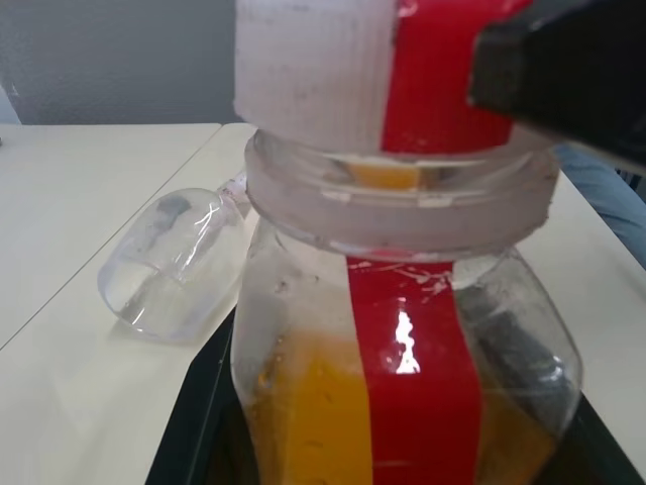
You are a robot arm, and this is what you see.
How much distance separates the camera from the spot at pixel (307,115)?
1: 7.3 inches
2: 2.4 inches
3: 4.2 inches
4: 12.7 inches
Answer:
2: 2.4 inches
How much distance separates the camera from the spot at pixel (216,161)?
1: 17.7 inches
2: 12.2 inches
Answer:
1: 17.7 inches
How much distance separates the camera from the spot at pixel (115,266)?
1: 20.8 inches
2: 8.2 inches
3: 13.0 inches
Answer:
2: 8.2 inches
